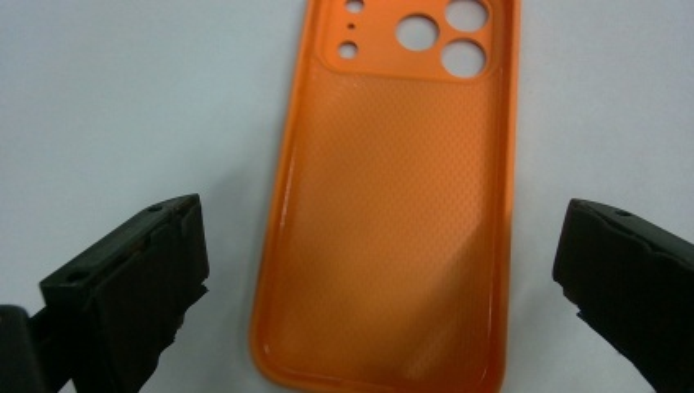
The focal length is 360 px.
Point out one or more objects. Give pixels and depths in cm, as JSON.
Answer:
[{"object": "white tabletop", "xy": [123, 99], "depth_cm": 14.0}, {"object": "orange phone case", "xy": [393, 203], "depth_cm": 12.1}]

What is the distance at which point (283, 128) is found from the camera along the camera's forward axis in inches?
5.18

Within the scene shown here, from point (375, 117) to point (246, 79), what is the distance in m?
0.053

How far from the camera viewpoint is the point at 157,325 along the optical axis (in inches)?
2.78

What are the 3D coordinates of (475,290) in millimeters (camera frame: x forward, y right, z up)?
(112, 41, -30)

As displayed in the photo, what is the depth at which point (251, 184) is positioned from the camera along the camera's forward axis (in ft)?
0.419

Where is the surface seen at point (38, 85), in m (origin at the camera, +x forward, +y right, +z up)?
(0.145, -0.127, 0.046)

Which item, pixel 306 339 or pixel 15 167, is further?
pixel 15 167

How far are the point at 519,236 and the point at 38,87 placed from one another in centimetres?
19.4

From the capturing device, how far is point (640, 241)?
0.213 ft

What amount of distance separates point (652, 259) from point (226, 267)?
113 mm

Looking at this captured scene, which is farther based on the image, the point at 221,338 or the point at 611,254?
the point at 221,338

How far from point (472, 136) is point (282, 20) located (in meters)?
0.088

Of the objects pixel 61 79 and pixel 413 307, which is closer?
pixel 413 307

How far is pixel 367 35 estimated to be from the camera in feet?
0.446

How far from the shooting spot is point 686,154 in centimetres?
11.9

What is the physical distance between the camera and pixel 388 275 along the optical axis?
0.115 meters

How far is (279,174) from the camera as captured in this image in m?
0.122
